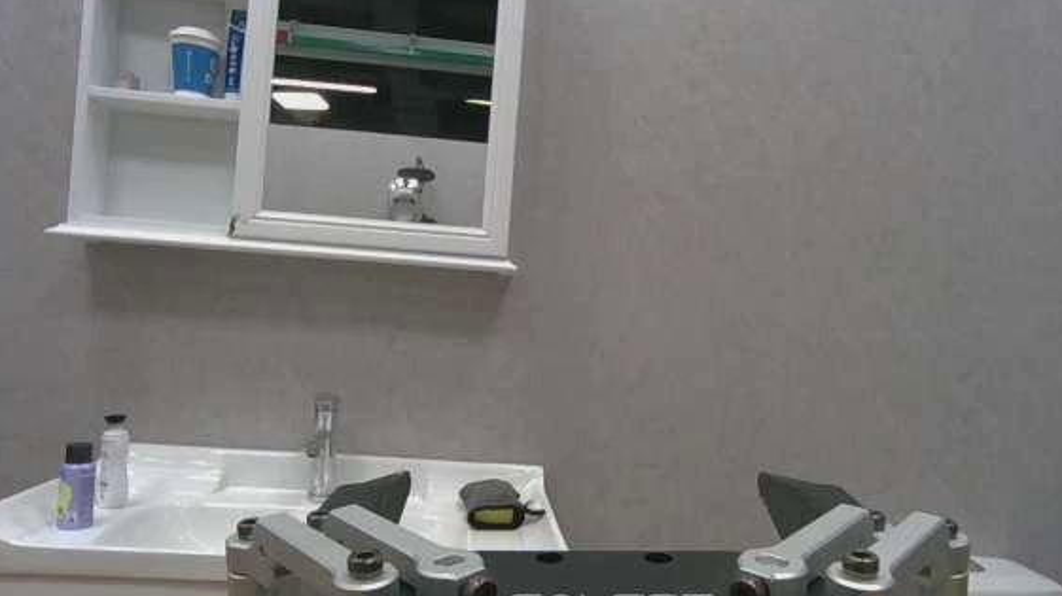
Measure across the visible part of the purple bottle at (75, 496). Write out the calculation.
Physical size ≈ 12.6 cm
Edges: (73, 531), (80, 442)
Apparent size = √((80 − 73)² + (531 − 442)²) = 89 px
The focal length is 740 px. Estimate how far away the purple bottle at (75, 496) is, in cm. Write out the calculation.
Distance = focal length × physical size ÷ apparent size = 740 × 12.6 ÷ 89 = 104.8 cm
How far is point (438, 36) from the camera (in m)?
1.28
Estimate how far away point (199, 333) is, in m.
1.33
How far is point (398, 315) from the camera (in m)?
1.37
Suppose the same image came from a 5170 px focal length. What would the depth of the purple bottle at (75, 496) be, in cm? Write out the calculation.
Distance = focal length × physical size ÷ apparent size = 5170 × 12.6 ÷ 89 = 731.9 cm
